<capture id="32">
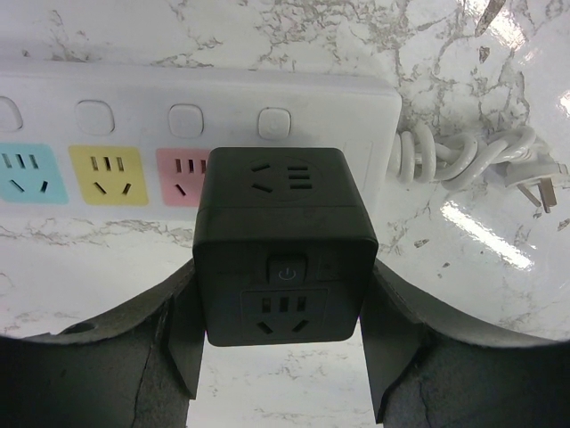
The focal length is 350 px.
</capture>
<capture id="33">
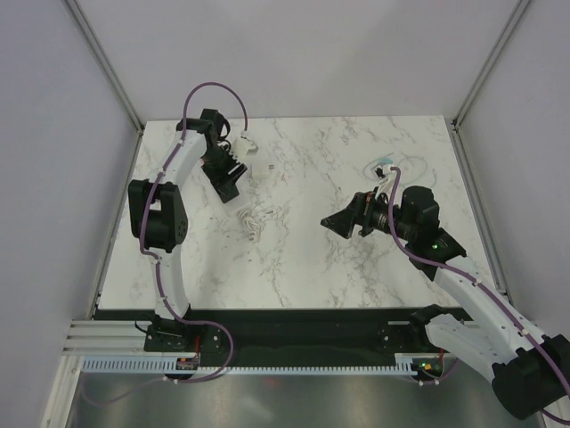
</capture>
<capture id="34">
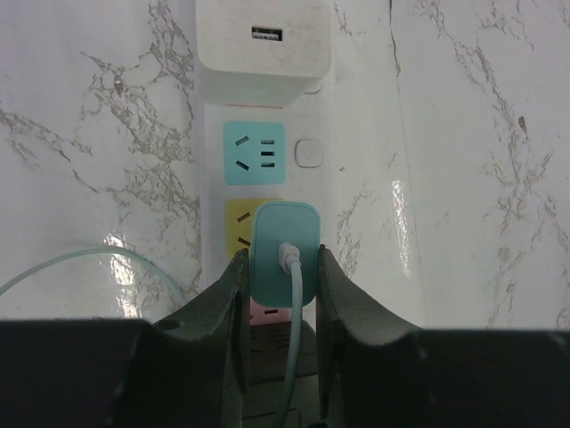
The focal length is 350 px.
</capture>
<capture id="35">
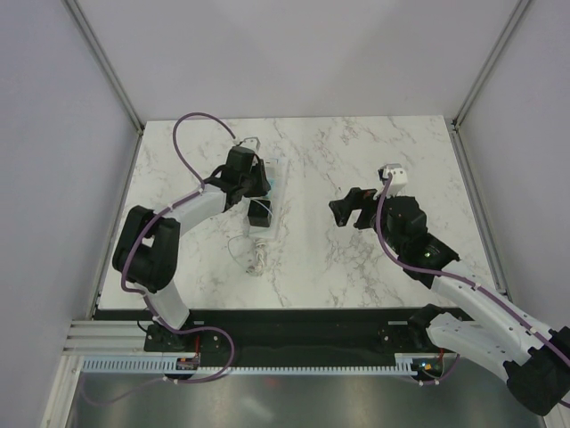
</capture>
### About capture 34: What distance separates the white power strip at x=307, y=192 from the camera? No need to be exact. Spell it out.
Eight inches

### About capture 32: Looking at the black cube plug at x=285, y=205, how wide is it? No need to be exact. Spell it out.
Two inches

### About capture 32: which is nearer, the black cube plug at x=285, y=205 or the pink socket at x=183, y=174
The black cube plug

